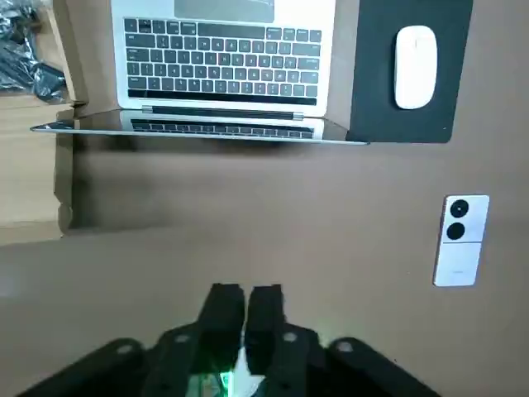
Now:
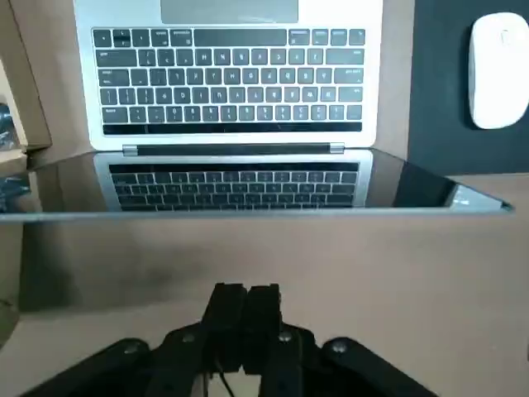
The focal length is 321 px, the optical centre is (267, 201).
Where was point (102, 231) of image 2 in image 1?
[123, 169]
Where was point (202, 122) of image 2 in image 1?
[201, 92]
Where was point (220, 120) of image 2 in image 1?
[214, 91]
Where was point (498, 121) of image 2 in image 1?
[412, 104]
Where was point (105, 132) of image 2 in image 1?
[129, 95]
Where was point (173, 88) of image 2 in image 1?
[180, 65]
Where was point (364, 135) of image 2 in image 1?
[318, 108]
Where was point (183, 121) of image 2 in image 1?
[187, 90]
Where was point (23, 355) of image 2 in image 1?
[60, 260]
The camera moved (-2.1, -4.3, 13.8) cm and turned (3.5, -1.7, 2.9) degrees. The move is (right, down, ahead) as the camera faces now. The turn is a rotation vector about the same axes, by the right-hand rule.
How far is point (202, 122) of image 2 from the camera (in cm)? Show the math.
Same point in image 1: (201, 92)
Lens distortion: small
Without the rotation = (201, 92) rotated by (-3.5, 1.7, -2.9) degrees = (207, 117)
Disparity in x = 207 - 202 = 5 px, too small to triangulate
Depth ≈ 33.9 cm
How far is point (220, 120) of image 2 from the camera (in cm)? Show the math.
Same point in image 1: (214, 91)
Lens distortion: small
Without the rotation = (214, 91) rotated by (-3.5, 1.7, -2.9) degrees = (220, 115)
Disparity in y = 115 - 120 = -5 px, too small to triangulate
Depth ≈ 33.9 cm
